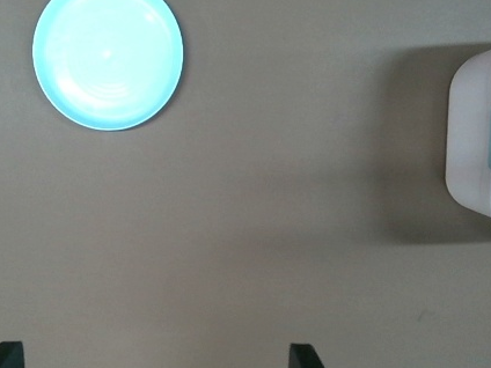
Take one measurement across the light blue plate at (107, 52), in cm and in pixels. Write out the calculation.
Physical span ≈ 18.4 cm
Edge pixels: (33, 52), (182, 52)
Span in the image = 182 - 33 = 149 px
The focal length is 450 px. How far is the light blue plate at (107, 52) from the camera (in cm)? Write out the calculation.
Distance from the camera = focal length × physical span / span in the image = 450 × 18.4 / 149 = 55.6 cm
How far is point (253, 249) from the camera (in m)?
0.60
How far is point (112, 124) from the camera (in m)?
0.57
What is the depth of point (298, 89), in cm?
57.1
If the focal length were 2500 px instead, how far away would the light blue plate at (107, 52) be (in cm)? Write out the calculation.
Distance from the camera = focal length × physical span / span in the image = 2500 × 18.4 / 149 = 308.7 cm
